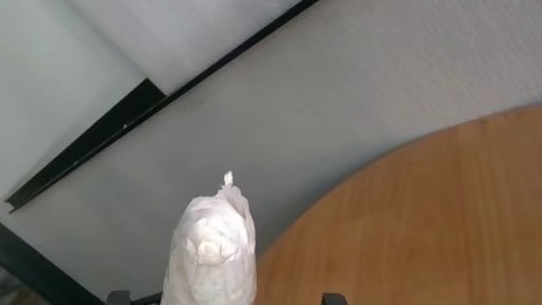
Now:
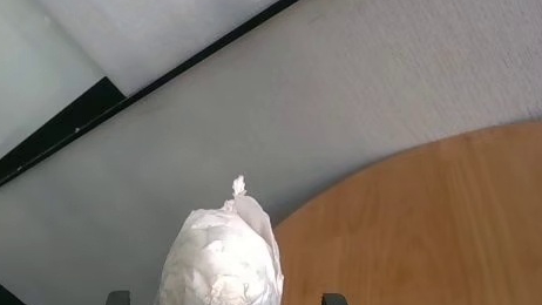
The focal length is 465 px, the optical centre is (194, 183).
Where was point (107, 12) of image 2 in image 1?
[145, 21]
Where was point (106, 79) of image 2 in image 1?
[147, 80]
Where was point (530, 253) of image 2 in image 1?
[527, 229]
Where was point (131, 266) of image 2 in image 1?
hidden
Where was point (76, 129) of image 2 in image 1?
[124, 126]
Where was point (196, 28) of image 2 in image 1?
[224, 32]
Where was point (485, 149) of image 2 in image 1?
[497, 132]
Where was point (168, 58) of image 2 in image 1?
[201, 59]
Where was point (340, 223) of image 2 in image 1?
[363, 205]
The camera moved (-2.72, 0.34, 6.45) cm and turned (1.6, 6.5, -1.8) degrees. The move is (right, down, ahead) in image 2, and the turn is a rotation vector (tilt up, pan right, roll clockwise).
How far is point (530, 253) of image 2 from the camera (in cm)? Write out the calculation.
Match in image 1: (527, 229)
Lens distortion: small
Without the rotation = (527, 229) rotated by (-1.6, -6.5, 1.8) degrees = (452, 247)
Disparity in x = 452 − 530 = -78 px
Pixels from centre = 452 − 194 = 258 px
Depth = (focal length × move right − pixels from centre × move ahead) / disparity = (465 × (-2.72) − 258 × 6.45) / (-78) = (-1264.8 − 1664.1) / (-78) = -2928.9 / (-78) = 37.6 cm
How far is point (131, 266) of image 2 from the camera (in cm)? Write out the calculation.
Match in image 1: hidden, so can't triangulate
Depth ≈ 127.3 cm
